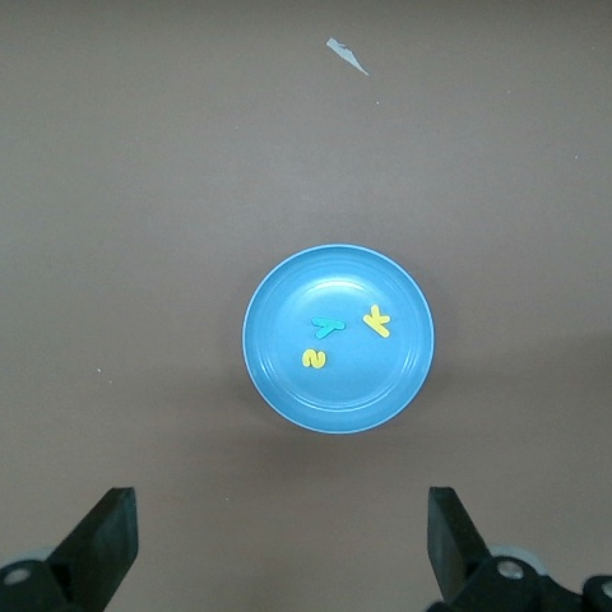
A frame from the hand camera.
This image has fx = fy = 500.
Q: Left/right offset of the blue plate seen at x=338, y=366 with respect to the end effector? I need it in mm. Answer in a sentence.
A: The horizontal offset in the image from the tool tip to the blue plate seen at x=338, y=366 is 35 mm to the right.
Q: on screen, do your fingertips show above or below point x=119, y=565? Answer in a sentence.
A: In the 2D image, the fingertips are above point x=119, y=565.
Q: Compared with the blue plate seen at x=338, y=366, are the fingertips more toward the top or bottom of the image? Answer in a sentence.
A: The fingertips are nearer the bottom of the image than the blue plate seen at x=338, y=366.
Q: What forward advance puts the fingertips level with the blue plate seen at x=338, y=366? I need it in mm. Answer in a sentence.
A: Along the tool axis, the blue plate seen at x=338, y=366 sits beyond the tool tip by 365 mm.
